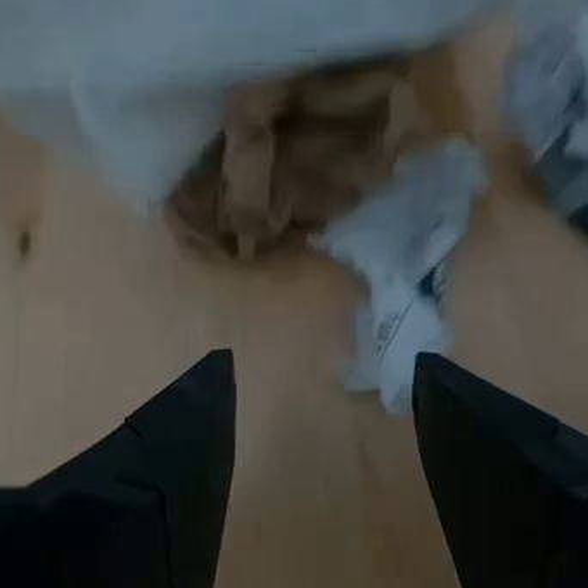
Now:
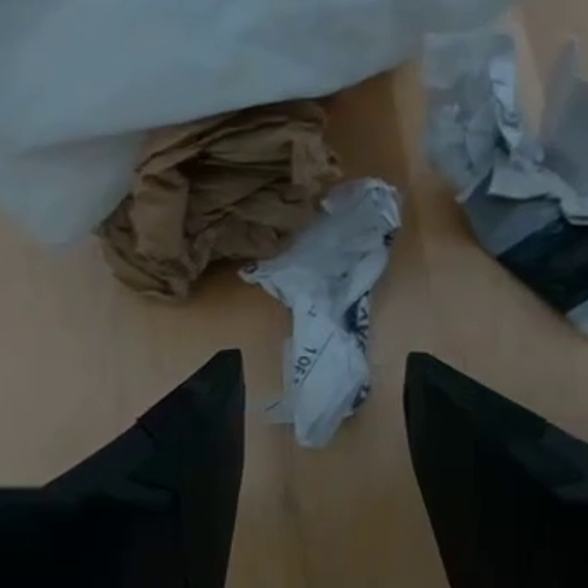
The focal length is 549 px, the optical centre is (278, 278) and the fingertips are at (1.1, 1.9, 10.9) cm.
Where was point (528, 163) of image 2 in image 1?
out of view
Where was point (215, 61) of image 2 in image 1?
[309, 4]
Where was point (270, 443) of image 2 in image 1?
[350, 409]
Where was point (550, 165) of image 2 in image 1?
out of view
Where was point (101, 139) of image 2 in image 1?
[195, 91]
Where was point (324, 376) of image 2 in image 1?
[406, 342]
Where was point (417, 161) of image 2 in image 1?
[485, 124]
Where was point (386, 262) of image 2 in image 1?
[464, 227]
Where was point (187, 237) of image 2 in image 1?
[271, 197]
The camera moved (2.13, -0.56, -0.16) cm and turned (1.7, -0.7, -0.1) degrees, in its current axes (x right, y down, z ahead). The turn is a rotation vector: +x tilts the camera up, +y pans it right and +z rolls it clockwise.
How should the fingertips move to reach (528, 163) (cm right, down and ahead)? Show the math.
Match in image 1: out of view, so can't triangulate
Depth: about 14.3 cm
Right of the camera = (x - centre x) * depth / focal length = (528 - 278) * 14.3 / 549 = 6.5 cm
Down from the camera = (y - centre y) * depth / focal length = (163 - 278) * 14.3 / 549 = -3.0 cm
From the fingertips = (right, down, depth) - fingertips = (6.5, -3.0, 14.3) - (1.1, 1.9, 10.9) = (5.4, -4.9, 3.4) cm
Between the fingers? no
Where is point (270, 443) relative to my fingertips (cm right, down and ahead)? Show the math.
Match in image 1: (350, 409)
Lens distortion: small
With the camera's turn undone = (350, 409) rotated by (-1.7, 0.7, 0.1) degrees = (357, 427)
Shift in x = 357 - 270 = 87 px
Pixels from centre = 357 - 278 = 79 px
Depth = (focal length * move right - pixels from centre * move ahead) / shift = (549 * 2.13 - 79 * (-0.16)) / 87 = (1169.37 - (-12.64)) / 87 = 1182.01 / 87 = 13.6 cm
Right of the camera = (x - centre x) * depth / focal length = (270 - 278) * 13.6 / 549 = -0.2 cm
Down from the camera = (y - centre y) * depth / focal length = (443 - 278) * 13.6 / 549 = 4.1 cm
From the fingertips = (right, down, depth) - fingertips = (-0.2, 4.1, 13.6) - (1.1, 1.9, 10.9) = (-1.3, 2.2, 2.7) cm
Between the fingers? no
